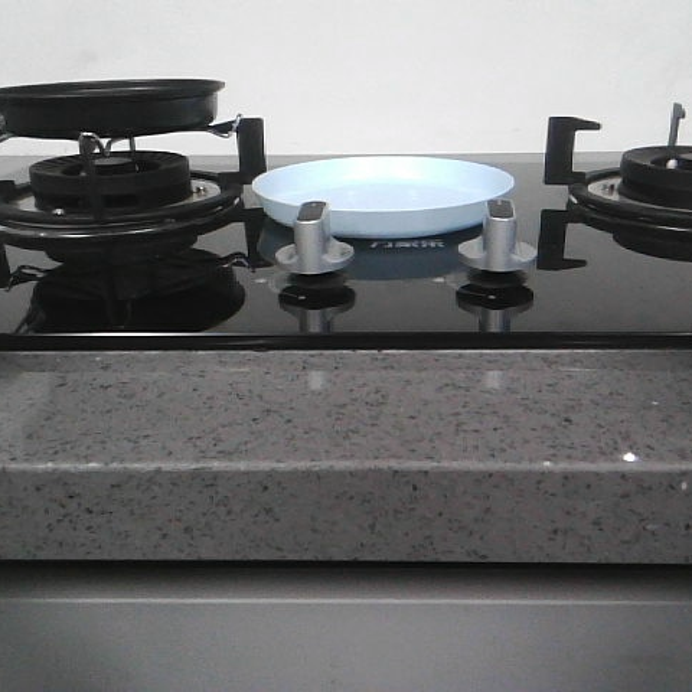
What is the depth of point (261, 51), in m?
0.752
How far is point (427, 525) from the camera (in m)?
0.242
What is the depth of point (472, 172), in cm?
55.4
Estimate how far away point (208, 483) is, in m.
0.236
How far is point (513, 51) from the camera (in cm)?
74.6
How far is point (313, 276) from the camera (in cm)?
36.2
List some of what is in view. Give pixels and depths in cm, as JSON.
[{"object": "black glass cooktop", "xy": [397, 294], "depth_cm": 85.2}]
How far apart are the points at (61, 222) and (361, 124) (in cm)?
40.1
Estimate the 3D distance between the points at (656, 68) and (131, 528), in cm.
72.3
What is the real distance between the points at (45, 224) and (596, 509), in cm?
38.9
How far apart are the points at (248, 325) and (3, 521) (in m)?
0.631
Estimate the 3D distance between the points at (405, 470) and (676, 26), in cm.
69.1
